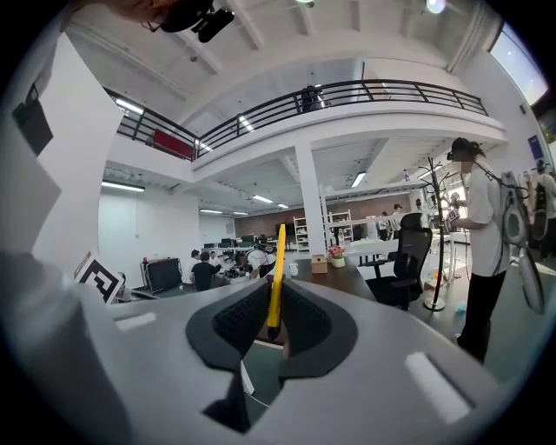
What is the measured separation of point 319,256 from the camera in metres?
1.17

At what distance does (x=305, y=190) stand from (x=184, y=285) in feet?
10.51

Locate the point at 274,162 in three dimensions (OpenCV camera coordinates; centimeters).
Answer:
(-3.3, -116.2, 264.1)

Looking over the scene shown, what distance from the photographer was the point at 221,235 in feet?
19.05

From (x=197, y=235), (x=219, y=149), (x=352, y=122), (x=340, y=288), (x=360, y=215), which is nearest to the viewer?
(x=340, y=288)

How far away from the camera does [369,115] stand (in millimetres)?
1299

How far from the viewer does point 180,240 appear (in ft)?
10.37

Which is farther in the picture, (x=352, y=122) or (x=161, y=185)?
(x=161, y=185)

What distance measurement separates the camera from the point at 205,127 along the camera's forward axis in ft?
14.80

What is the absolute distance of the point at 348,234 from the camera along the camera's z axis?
5.29m

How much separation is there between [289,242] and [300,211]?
1.50 meters

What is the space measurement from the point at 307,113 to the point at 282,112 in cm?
68.0

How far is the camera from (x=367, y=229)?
16.705 ft

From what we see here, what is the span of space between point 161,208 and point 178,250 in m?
1.24

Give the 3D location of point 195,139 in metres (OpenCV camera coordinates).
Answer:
(-1.996, -1.921, 2.614)

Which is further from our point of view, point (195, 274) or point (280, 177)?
point (280, 177)

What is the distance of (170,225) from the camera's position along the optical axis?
294.8 centimetres

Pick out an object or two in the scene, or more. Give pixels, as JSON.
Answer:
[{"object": "utility knife", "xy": [275, 276]}]
